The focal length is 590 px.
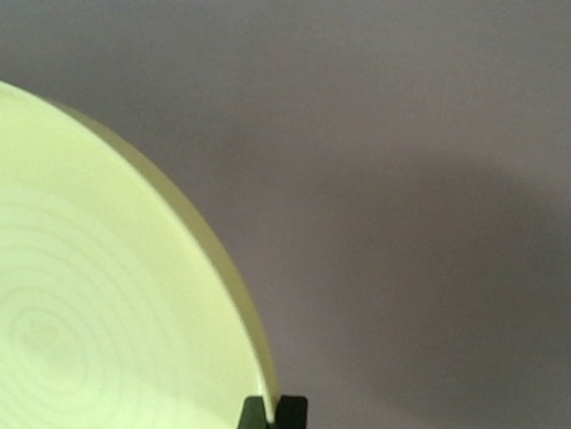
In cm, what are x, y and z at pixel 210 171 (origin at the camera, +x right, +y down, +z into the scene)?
(-5.8, -3.3, 45.9)

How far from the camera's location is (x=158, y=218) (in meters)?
0.163

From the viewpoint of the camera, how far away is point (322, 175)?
418 mm

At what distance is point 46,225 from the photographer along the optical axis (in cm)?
18.4

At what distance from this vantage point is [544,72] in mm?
335

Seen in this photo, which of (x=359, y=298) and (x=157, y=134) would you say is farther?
(x=157, y=134)

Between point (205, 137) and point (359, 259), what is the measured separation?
0.485ft

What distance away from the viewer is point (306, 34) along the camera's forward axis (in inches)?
15.39

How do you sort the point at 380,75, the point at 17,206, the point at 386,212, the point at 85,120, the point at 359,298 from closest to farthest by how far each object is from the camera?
the point at 85,120 < the point at 17,206 < the point at 380,75 < the point at 386,212 < the point at 359,298

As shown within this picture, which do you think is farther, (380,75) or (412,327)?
(412,327)

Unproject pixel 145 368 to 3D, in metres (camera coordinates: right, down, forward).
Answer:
(-0.044, 0.049, 0.187)

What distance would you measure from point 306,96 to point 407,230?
116mm

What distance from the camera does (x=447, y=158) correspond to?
0.375m

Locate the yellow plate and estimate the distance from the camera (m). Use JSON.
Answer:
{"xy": [28, 309], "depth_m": 0.200}

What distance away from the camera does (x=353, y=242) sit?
0.424 metres

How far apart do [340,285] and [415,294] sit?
57 mm

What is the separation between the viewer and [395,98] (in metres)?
0.378

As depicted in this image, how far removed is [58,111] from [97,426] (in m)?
0.113
